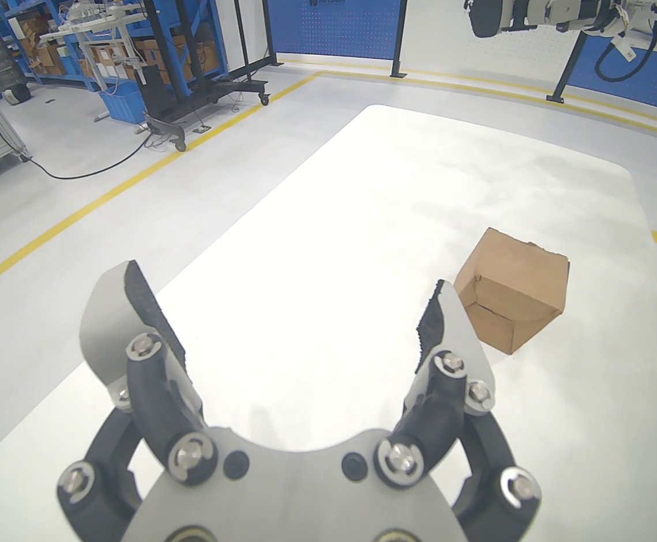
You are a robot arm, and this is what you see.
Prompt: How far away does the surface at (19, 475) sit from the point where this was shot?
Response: 18.2 cm.

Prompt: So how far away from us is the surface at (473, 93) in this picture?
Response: 246.9 cm.

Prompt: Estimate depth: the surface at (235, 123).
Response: 211.5 cm.

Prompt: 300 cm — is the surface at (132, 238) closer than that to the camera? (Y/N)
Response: Y.

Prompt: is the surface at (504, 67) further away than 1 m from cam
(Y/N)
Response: Y.

